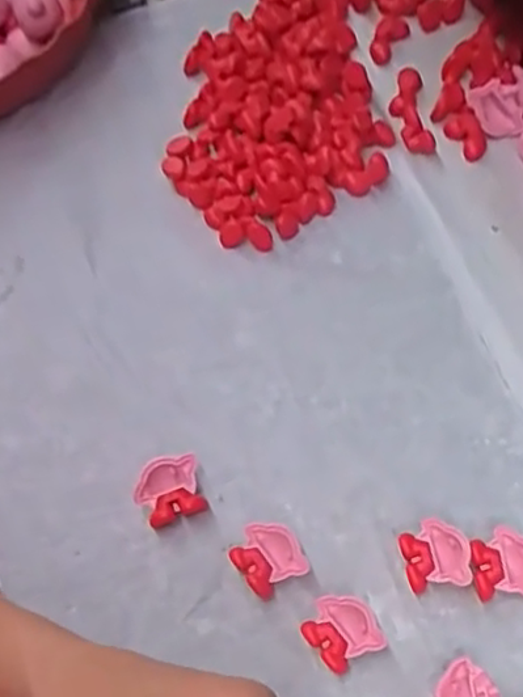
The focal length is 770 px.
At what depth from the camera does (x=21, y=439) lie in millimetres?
441

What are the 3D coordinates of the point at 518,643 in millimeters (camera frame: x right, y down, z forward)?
(129, 147, 359)

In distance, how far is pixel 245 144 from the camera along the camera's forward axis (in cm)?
52.1

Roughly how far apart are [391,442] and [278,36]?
287 mm

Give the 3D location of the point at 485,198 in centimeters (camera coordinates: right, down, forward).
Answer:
(13.4, -8.3, 48.6)

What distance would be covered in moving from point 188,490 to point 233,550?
4.2cm

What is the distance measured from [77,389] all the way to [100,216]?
0.394 ft

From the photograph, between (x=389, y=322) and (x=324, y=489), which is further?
(x=389, y=322)

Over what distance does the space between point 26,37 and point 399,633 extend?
438mm

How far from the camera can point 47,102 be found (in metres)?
0.569

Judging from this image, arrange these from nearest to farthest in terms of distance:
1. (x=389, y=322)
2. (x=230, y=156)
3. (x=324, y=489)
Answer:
(x=324, y=489) → (x=389, y=322) → (x=230, y=156)

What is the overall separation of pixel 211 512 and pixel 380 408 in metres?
0.112

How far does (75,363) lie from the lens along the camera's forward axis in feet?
1.513

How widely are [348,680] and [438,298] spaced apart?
0.754ft

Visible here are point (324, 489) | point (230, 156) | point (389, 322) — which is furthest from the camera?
point (230, 156)

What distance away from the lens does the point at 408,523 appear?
1.307ft

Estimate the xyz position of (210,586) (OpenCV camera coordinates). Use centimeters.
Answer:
(-2.7, 12.5, 38.9)

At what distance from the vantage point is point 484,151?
50.1 cm

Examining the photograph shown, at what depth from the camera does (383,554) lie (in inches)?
15.35

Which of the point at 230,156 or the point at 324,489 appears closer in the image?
the point at 324,489

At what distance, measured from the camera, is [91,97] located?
0.575 m

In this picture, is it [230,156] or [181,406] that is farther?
[230,156]

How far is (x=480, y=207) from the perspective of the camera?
48.5cm
